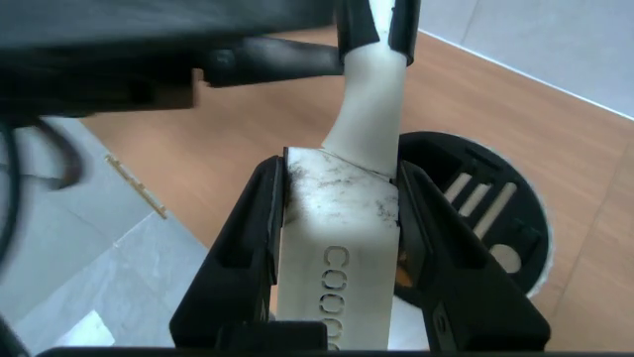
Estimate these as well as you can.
The distance from the camera to point x=533, y=118 is 55 centimeters.
The scene depth at point x=251, y=254 is 8 centimeters.
Seen from the camera, point x=92, y=283 lies at a depth of 121 centimeters.
Relative to the camera, point x=424, y=51 sits at a depth of 67 centimeters.
Looking through the camera, point x=475, y=190 is about 24 centimeters away.
Of point x=293, y=230 and point x=237, y=152, the shallower in depth is point x=293, y=230.
Straight-line distance, point x=293, y=230 to point x=533, y=118: 59 centimeters.
The direct distance between point x=237, y=152 and point x=92, y=283 works out to 108 centimeters.
